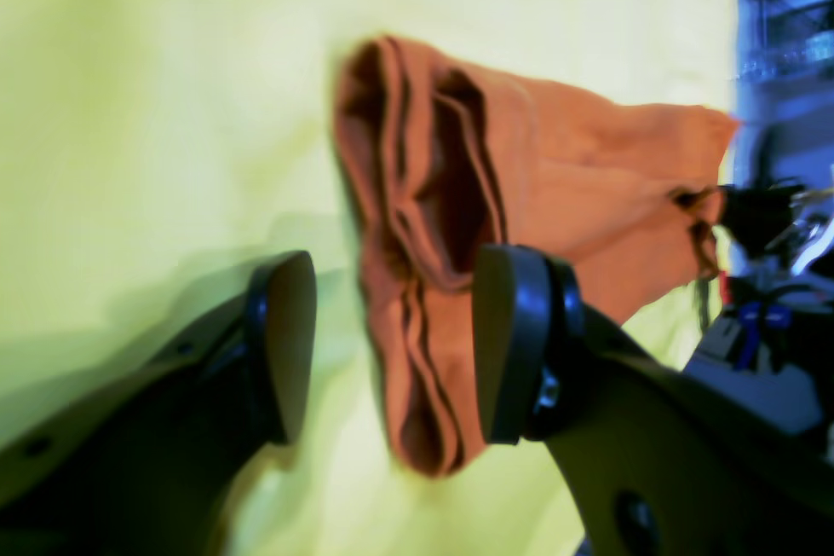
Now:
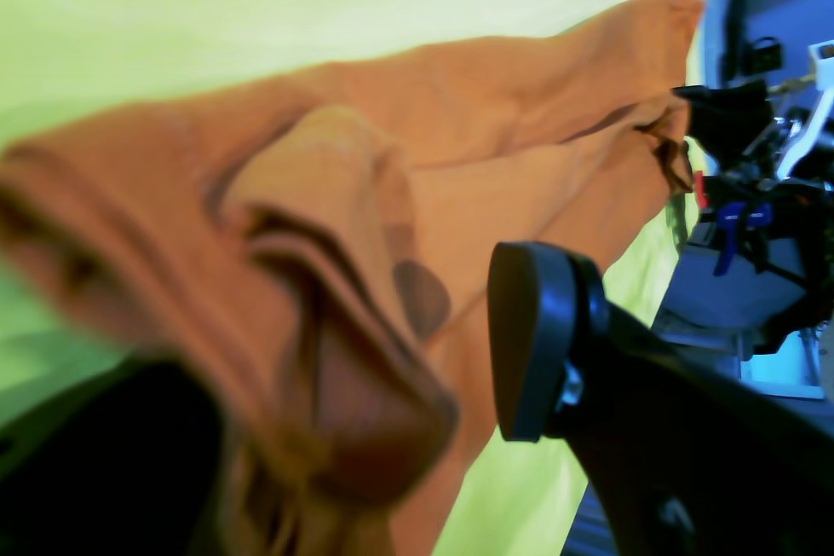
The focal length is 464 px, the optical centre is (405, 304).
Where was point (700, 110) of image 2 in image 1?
[731, 203]
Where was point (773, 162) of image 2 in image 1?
[791, 257]
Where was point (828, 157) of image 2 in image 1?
out of view
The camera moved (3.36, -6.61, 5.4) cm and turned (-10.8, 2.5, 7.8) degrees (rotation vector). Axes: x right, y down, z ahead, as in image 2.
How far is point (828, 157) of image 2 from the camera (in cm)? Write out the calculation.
Match in image 1: out of view, so can't triangulate
Depth by eye ≈ 41.9 cm
